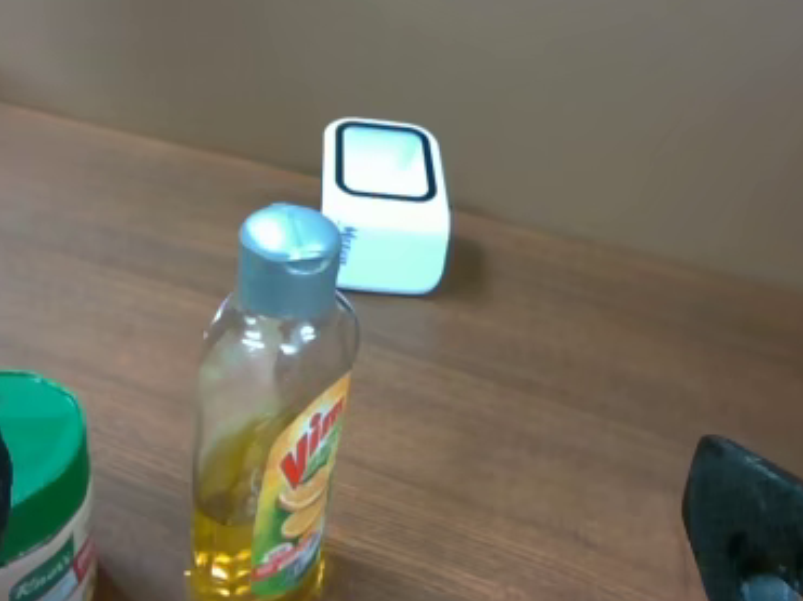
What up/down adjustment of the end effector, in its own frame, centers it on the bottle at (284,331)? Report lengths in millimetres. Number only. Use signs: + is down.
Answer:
48
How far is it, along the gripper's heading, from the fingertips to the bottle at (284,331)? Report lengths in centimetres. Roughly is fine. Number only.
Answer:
10
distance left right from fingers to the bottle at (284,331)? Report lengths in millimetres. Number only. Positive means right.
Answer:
-20
